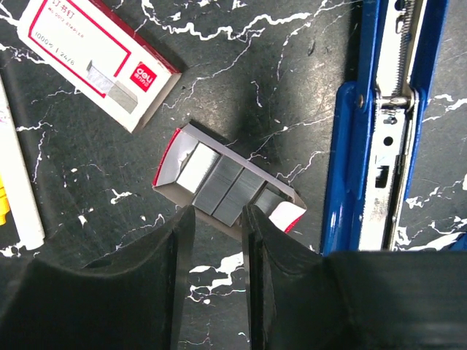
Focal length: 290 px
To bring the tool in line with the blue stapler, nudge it right.
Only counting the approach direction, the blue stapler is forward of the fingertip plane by 0.3 inches.
